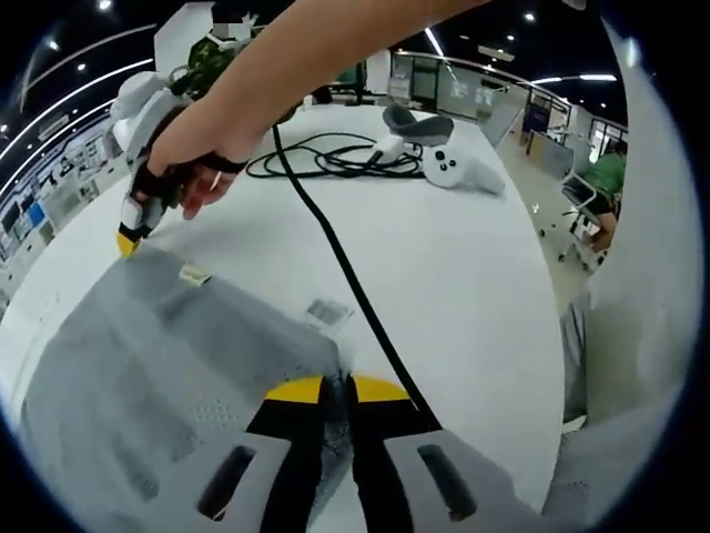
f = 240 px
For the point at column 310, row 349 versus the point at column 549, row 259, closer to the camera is the point at column 310, row 349.
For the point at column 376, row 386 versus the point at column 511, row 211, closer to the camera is the point at column 376, row 386.
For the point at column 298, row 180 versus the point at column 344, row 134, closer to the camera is the point at column 298, row 180.
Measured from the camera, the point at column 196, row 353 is thirteen centimetres away.
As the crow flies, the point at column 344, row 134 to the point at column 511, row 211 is forty-three centimetres.
